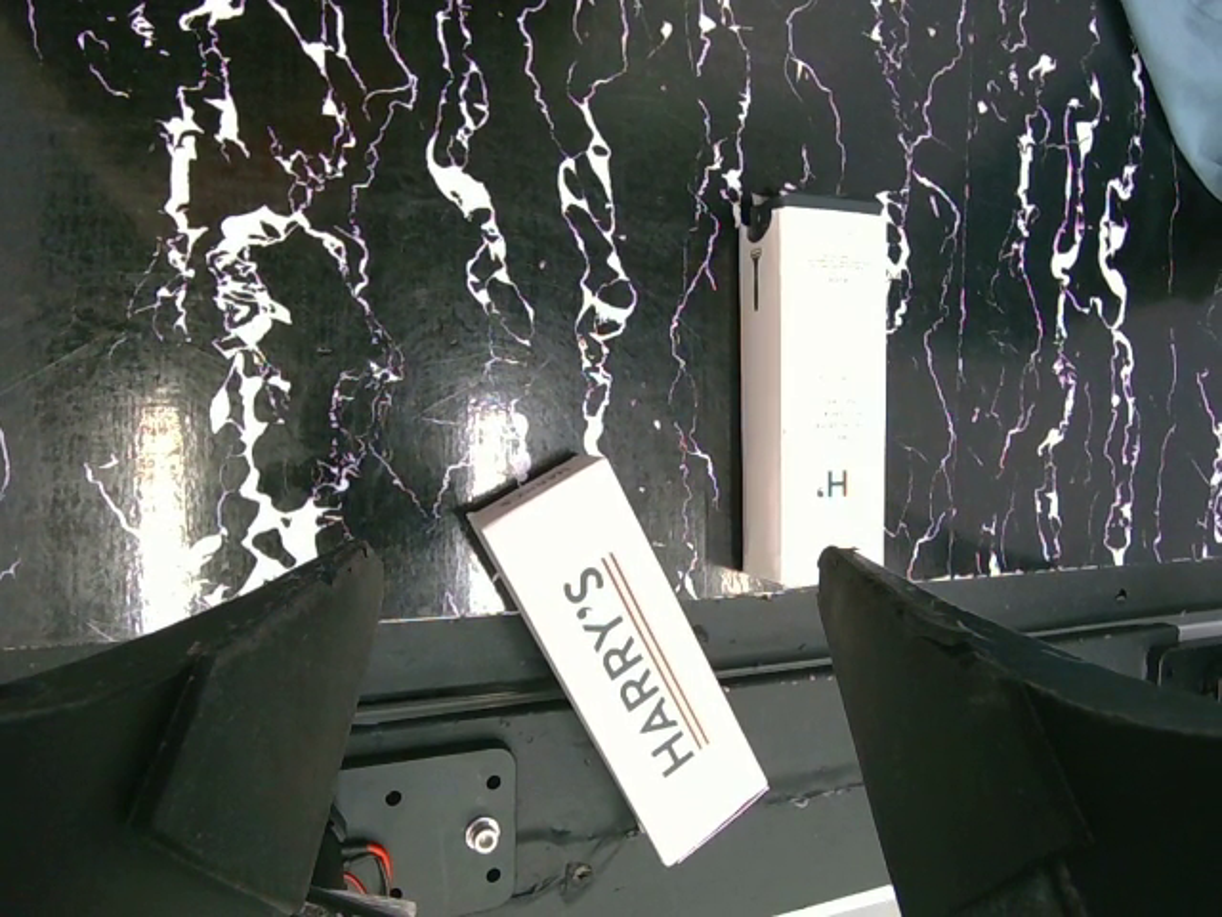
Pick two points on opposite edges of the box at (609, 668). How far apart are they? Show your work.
Physical span: about 5.7 cm
Endpoints: (566, 692), (689, 625)
Apparent span = sqrt((689 - 566)^2 + (692 - 625)^2) = 140 px
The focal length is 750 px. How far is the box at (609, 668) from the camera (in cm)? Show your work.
Distance = focal length * physical span / apparent span = 750 * 5.7 / 140 = 30.5 cm
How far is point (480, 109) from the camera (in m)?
0.301
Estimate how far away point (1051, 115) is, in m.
0.417
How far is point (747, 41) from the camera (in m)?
0.344
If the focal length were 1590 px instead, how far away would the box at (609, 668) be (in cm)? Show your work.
Distance = focal length * physical span / apparent span = 1590 * 5.7 / 140 = 64.7 cm
